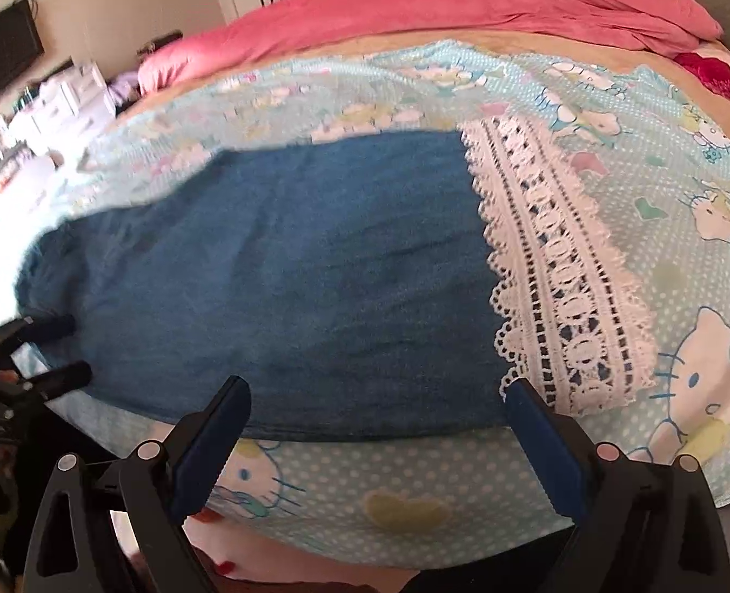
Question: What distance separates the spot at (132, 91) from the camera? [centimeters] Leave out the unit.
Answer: 123.4

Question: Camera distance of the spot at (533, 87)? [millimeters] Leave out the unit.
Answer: 260

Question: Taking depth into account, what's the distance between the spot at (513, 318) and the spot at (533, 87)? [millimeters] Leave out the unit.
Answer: 285

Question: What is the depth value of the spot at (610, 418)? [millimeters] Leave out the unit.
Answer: 104

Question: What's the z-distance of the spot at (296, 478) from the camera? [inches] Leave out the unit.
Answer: 5.3

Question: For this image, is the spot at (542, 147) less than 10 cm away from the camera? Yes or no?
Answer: No

